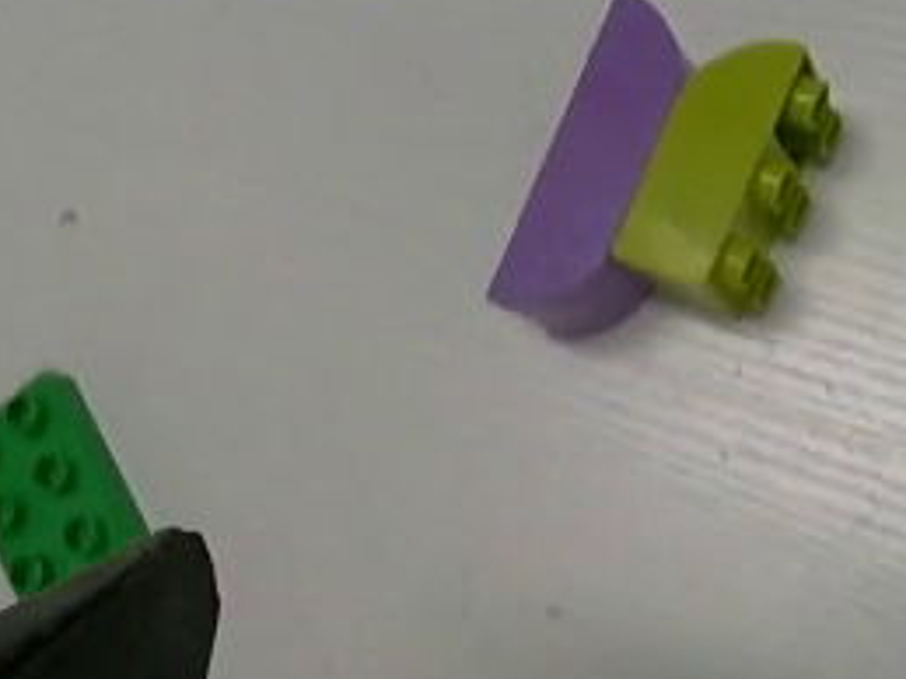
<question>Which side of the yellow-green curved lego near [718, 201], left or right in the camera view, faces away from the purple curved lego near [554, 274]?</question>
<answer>right</answer>
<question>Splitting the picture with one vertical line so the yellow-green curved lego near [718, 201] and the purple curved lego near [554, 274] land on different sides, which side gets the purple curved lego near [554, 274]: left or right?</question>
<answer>left</answer>
